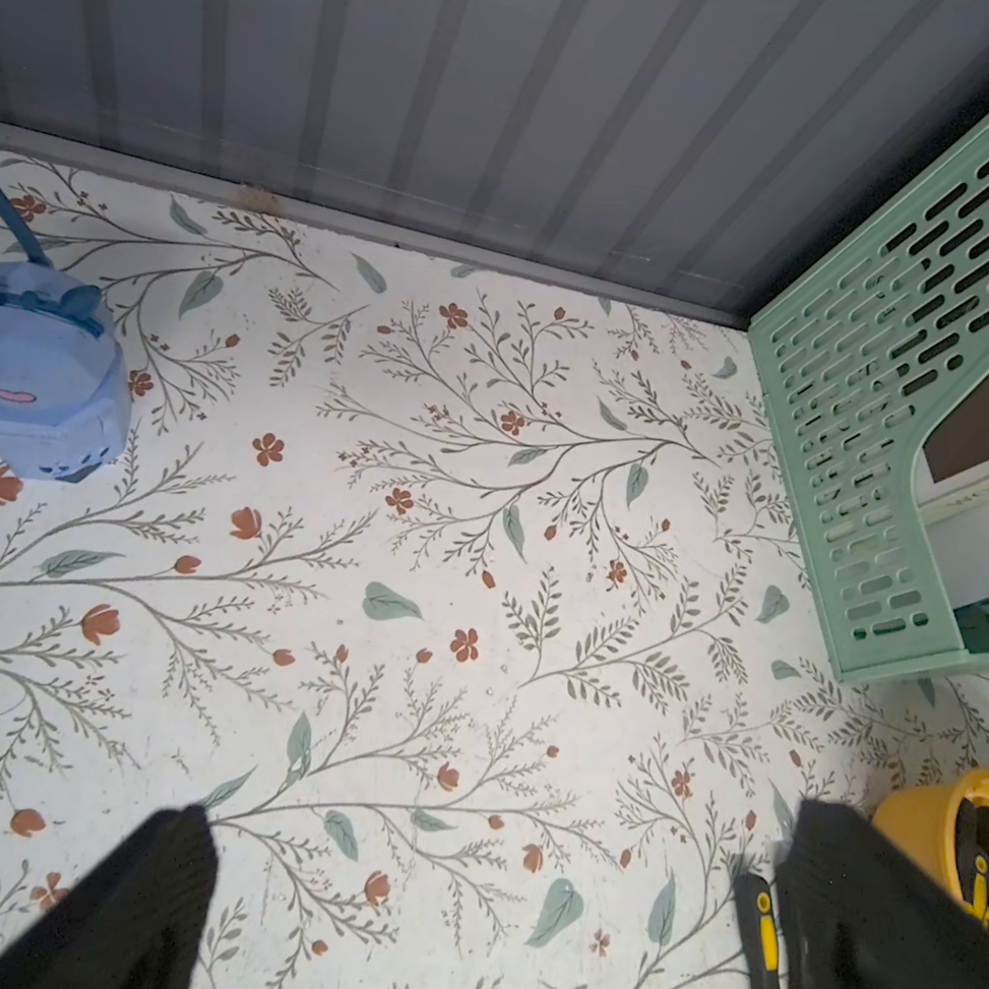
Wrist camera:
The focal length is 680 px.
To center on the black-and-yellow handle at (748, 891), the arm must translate right.
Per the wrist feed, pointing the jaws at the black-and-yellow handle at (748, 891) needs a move down.
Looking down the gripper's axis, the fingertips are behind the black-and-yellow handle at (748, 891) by 15.9 cm.
